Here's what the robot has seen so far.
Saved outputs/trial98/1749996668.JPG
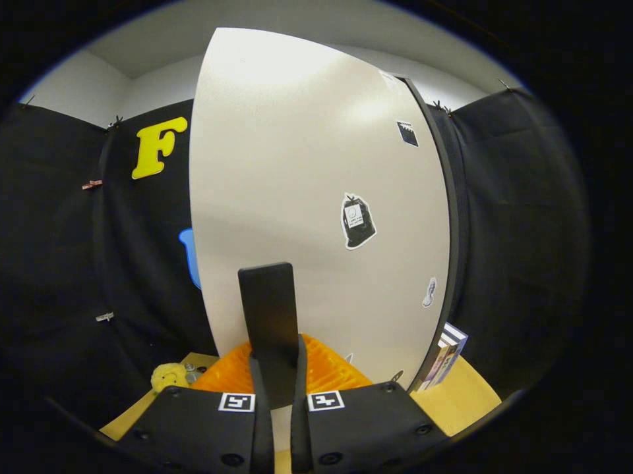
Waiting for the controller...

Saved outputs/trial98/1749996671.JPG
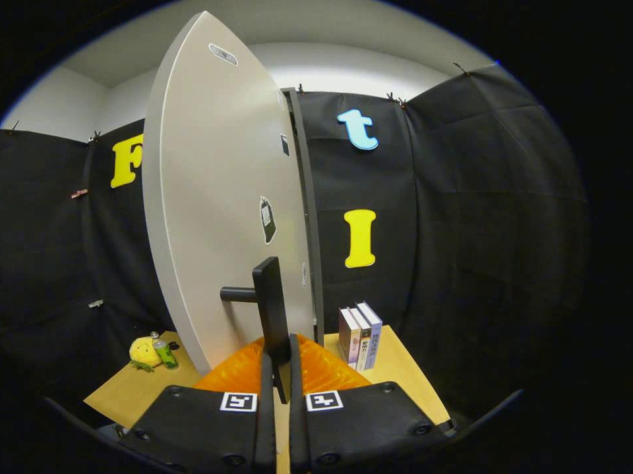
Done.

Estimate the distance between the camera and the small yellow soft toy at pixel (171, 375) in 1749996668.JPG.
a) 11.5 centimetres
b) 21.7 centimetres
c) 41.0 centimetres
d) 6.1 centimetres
c

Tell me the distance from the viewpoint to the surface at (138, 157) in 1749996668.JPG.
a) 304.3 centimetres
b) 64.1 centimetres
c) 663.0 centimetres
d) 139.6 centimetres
b

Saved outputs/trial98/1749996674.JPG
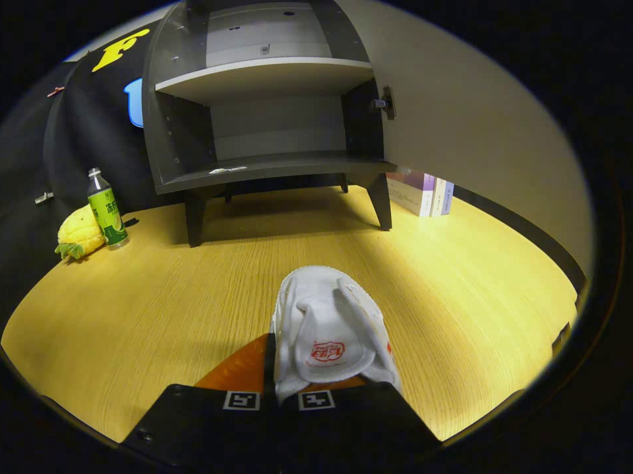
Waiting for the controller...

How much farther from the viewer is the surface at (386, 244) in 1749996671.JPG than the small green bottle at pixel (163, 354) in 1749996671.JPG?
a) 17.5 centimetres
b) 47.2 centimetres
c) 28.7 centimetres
b

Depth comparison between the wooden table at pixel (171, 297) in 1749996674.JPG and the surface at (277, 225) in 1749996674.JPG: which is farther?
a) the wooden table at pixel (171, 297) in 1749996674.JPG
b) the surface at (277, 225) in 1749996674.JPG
b

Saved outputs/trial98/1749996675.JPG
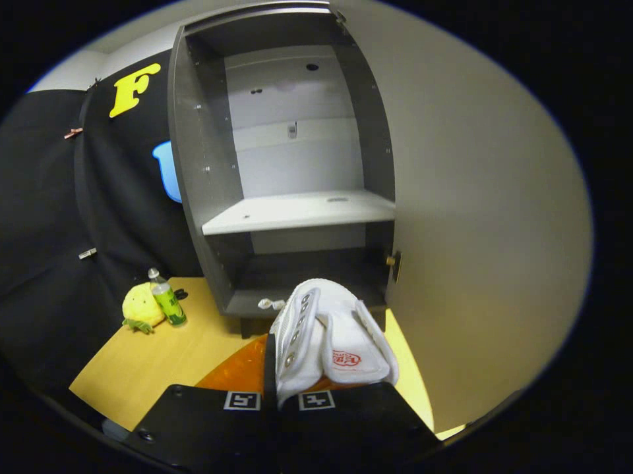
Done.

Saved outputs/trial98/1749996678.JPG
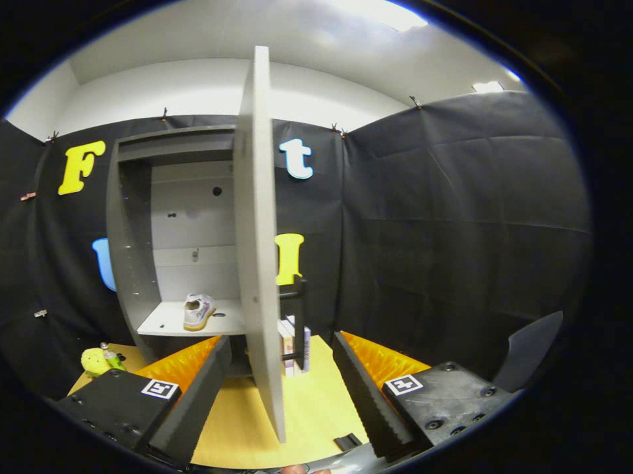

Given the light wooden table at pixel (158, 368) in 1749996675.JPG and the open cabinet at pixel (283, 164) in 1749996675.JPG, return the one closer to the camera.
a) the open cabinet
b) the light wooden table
b

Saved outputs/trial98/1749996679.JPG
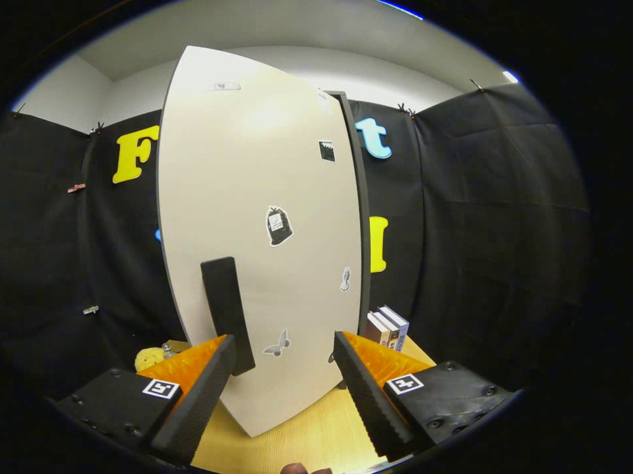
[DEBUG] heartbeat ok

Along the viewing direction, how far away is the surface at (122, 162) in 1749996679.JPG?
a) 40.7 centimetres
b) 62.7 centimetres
b

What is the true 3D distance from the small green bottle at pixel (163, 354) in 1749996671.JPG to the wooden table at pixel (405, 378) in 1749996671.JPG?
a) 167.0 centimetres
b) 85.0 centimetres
b

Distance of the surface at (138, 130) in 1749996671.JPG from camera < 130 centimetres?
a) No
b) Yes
b

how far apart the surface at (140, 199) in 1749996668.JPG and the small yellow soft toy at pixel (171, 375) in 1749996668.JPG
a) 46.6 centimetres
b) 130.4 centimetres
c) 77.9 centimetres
c

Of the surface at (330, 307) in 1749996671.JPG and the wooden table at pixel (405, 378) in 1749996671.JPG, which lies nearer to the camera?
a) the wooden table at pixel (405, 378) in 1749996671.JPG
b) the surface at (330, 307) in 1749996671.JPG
a

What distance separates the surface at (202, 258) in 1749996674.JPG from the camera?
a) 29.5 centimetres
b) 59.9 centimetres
a

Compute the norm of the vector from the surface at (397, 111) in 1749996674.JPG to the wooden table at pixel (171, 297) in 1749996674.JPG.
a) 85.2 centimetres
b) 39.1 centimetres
b

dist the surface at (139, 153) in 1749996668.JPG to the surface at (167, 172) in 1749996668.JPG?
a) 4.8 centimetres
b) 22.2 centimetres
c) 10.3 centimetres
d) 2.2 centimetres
b

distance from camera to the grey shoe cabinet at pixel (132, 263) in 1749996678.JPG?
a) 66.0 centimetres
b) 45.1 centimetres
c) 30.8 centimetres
b

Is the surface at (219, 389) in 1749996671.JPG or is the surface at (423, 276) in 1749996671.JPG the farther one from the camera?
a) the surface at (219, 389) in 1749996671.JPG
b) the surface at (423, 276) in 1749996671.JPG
b

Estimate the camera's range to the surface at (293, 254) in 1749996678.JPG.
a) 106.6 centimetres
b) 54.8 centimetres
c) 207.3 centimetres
a

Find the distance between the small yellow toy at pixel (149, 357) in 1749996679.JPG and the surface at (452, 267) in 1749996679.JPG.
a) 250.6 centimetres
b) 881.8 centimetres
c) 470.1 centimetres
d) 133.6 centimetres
d

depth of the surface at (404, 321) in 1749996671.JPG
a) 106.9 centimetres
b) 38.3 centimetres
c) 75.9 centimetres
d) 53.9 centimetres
a

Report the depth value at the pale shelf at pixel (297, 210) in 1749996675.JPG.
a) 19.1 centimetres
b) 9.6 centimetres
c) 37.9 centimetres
c

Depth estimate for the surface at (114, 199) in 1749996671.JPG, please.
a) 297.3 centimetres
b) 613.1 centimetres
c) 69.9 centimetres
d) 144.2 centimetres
c

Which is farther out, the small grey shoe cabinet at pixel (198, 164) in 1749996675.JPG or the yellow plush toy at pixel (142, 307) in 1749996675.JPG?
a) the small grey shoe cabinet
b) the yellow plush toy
b

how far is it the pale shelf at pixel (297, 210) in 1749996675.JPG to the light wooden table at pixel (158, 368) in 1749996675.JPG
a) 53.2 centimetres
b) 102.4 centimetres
a

